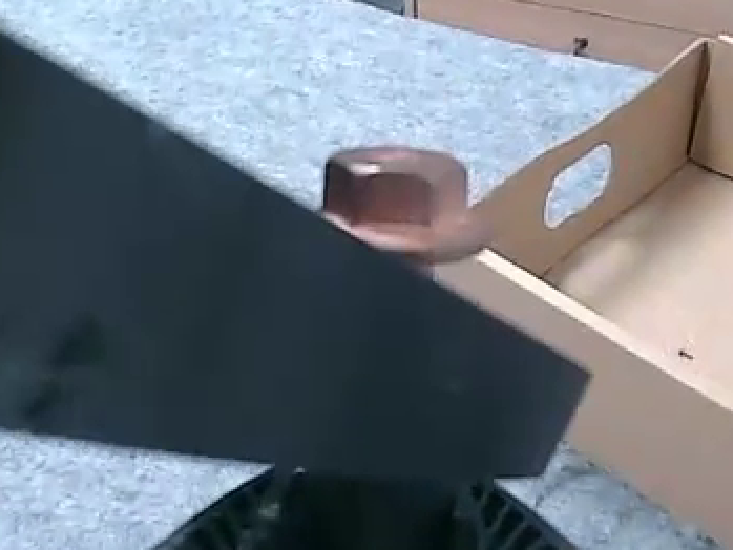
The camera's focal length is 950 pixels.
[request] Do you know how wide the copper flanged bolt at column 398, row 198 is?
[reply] 16mm.
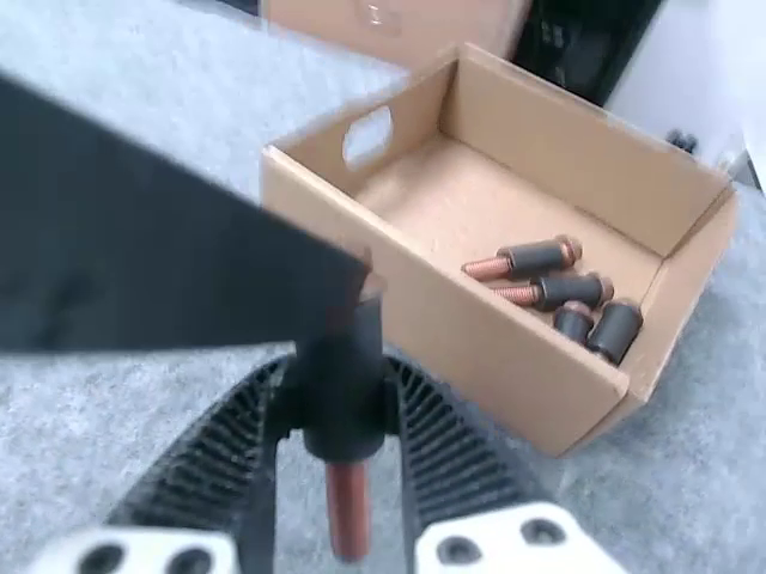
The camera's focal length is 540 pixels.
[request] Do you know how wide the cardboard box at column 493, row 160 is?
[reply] 201mm.
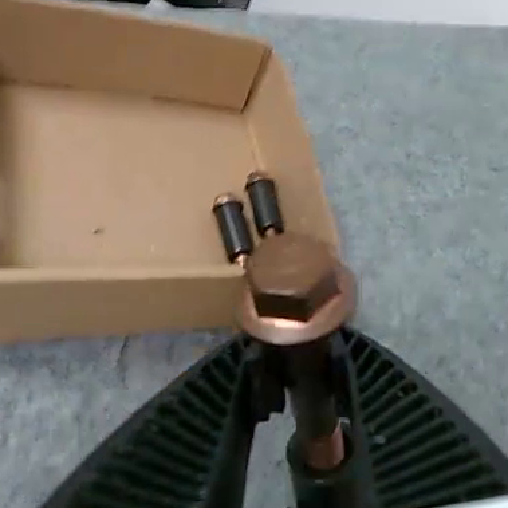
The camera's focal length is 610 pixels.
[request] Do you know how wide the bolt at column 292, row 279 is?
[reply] 17mm.
